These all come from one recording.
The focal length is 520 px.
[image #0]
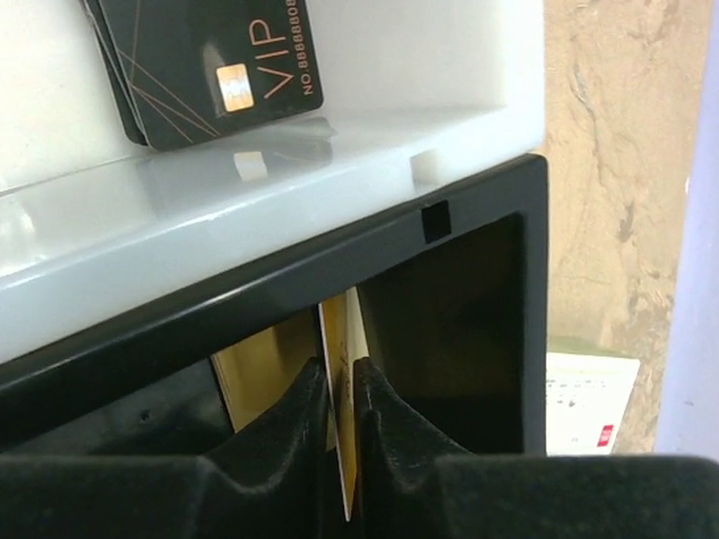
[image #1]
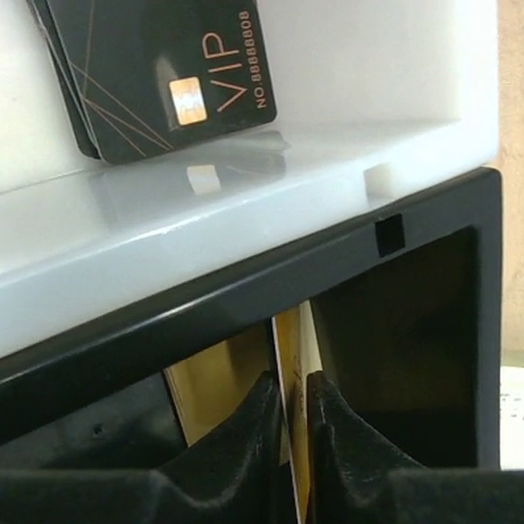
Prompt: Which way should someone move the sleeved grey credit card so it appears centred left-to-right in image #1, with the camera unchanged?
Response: right

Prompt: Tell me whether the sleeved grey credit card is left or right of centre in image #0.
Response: left

